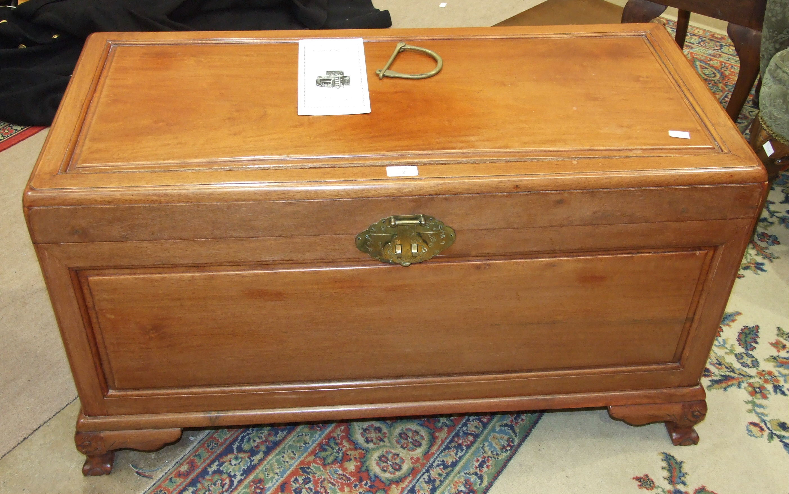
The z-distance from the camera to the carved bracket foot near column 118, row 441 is 5.5 feet.
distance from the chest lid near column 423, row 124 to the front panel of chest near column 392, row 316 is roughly 0.9 feet
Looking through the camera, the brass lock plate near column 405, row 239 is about 5.0 feet away.
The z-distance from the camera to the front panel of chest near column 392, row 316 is 5.3 feet.
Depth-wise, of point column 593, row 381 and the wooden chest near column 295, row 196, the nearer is the wooden chest near column 295, row 196.
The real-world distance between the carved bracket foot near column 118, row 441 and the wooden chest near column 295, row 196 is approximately 1.7 feet.
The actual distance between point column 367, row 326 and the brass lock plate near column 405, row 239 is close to 0.6 feet.
